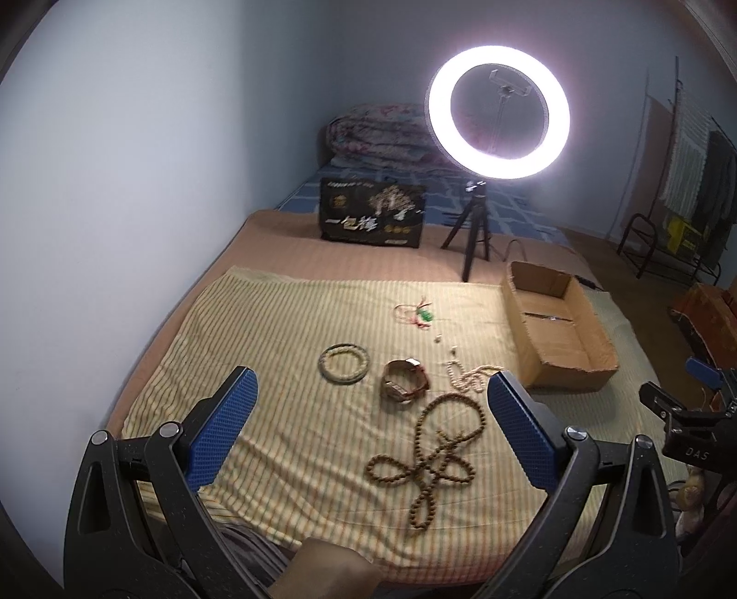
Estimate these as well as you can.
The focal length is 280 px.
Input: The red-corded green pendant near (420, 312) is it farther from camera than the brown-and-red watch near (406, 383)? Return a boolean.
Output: true
